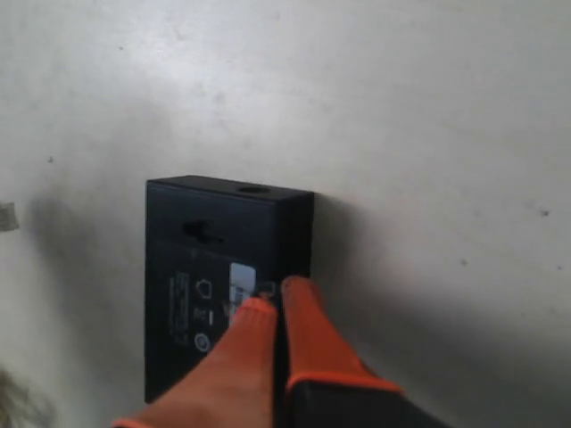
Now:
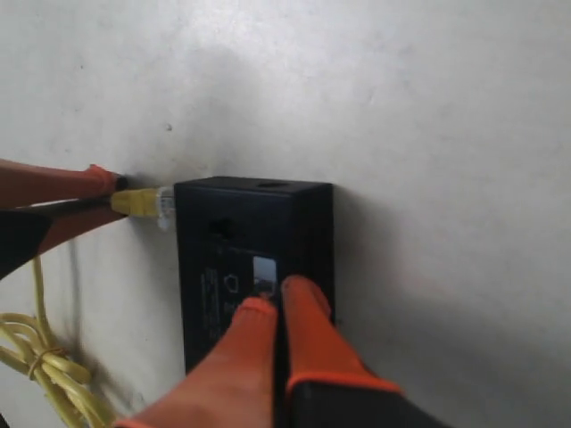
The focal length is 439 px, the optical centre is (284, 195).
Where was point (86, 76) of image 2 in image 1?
out of view
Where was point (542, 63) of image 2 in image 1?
[307, 90]
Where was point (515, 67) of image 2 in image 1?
[292, 92]
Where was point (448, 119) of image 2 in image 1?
[255, 131]
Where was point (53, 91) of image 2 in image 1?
out of view
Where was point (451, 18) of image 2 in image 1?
[251, 55]
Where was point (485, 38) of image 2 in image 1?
[273, 71]
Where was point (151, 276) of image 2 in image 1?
[45, 280]
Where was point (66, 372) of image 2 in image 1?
out of view
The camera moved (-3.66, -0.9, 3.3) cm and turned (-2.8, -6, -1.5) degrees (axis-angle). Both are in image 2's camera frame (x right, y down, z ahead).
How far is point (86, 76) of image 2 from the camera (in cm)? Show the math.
In image 1: out of view, so can't triangulate
Estimated depth ≈ 21.7 cm
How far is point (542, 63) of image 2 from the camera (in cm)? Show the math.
In image 1: (307, 90)
Lens distortion: small
With the camera's turn undone = (307, 90) rotated by (2.8, 6, 1.5) degrees = (357, 67)
Disparity in x = 357 − 542 = -185 px
Pixels from centre = 357 − 284 = 73 px
Depth = (focal length × move right − pixels from centre × move ahead) ÷ disparity = (439 × (-3.66) − 73 × 3.3) ÷ (-185) = (-1606.74 − 240.9) ÷ (-185) = -1847.64 ÷ (-185) = 10.0 cm
